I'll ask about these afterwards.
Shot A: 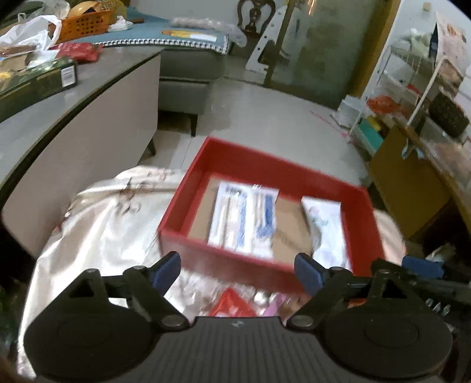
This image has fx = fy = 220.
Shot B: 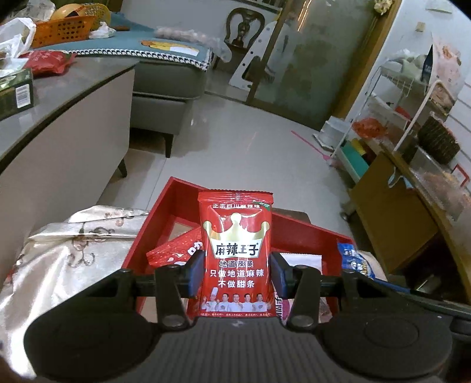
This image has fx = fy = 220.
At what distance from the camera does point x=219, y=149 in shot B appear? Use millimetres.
1000

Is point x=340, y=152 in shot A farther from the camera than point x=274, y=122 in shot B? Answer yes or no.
no

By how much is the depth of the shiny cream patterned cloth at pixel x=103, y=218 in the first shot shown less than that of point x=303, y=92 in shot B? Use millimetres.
1288

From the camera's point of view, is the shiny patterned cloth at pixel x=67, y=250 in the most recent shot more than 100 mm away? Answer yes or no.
yes

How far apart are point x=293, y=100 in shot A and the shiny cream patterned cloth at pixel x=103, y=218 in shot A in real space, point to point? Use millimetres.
1587

